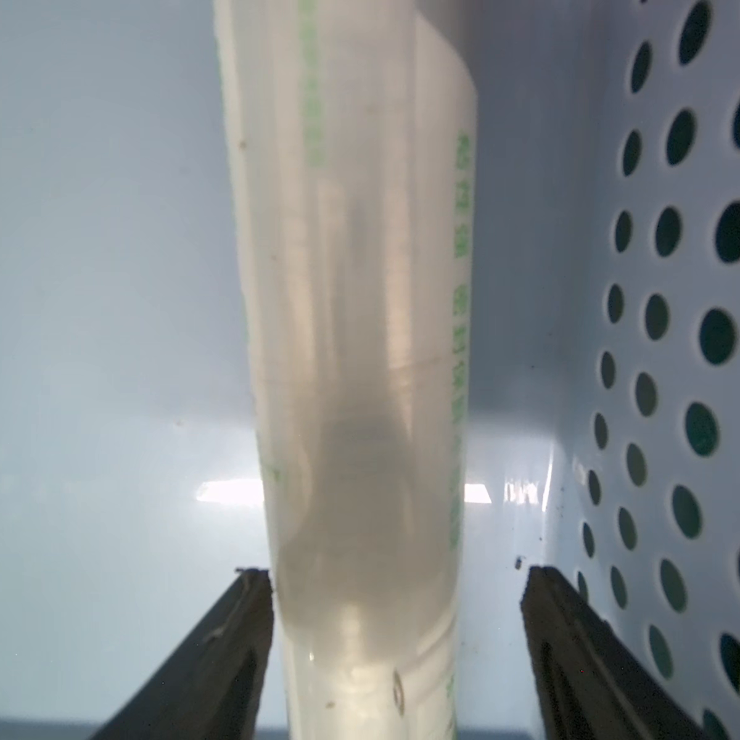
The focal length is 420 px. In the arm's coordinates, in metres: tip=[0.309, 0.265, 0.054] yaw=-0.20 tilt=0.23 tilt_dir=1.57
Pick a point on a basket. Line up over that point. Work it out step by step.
Basket: at (42, 257)
Going straight down, the gripper lands at: (409, 602)
Gap right in the image ≈ -0.102 m
Gap up in the image ≈ 0.071 m
Image right, in the arm's axes = (cos(yaw), sin(yaw)) = (cos(-0.20), sin(-0.20)) = (0.980, -0.199)
Image up, in the arm's axes = (-sin(yaw), cos(yaw)) = (0.199, 0.980)
Move = gap right * image right + gap up * image up = -0.102 * (0.980, -0.199) + 0.071 * (0.199, 0.980) = (-0.086, 0.090) m
Target = tip + move = (0.309, 0.265) + (-0.086, 0.090) = (0.223, 0.355) m
Length of the move = sqrt((-0.086)^2 + 0.090^2) = 0.124 m
Lined up before the move (within 0.02 m)? 0.124 >= 0.02, so no
